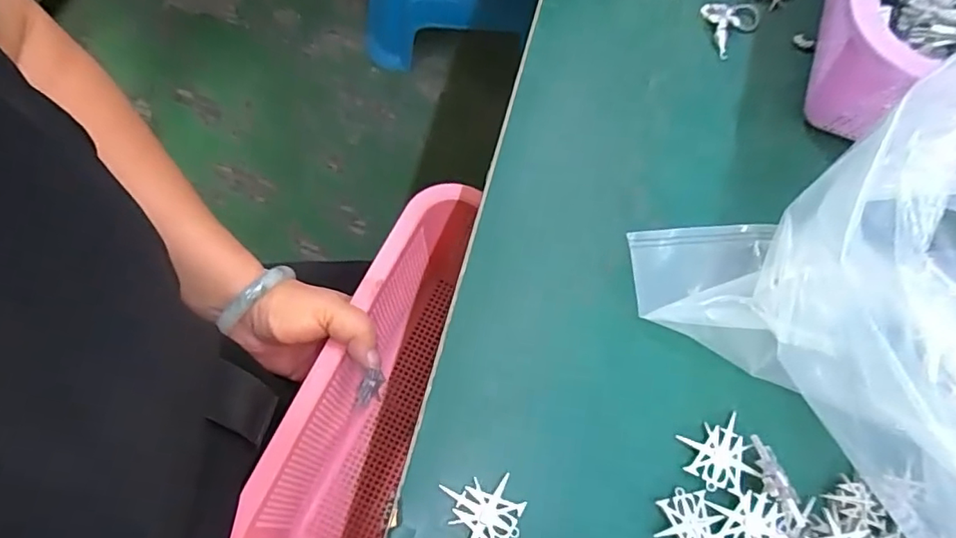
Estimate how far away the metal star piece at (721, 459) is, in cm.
27.1
